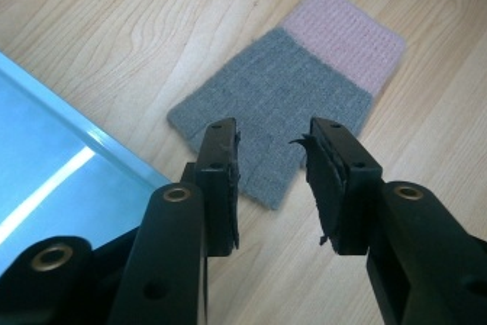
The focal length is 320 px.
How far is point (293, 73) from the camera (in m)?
0.214
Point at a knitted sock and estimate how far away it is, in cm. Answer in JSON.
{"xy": [312, 71], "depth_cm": 21.5}
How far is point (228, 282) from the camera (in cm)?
19.0
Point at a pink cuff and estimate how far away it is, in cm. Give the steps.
Position in the image: (329, 26)
Edge pixels: (299, 5), (392, 70)
Size in the image = sqrt((392 - 299)^2 + (70 - 5)^2) = 113 px
Real size: about 8.1 cm
Depth = focal length * real size / size in the image = 320 * 8.1 / 113 = 22.9 cm
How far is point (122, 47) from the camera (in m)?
0.216
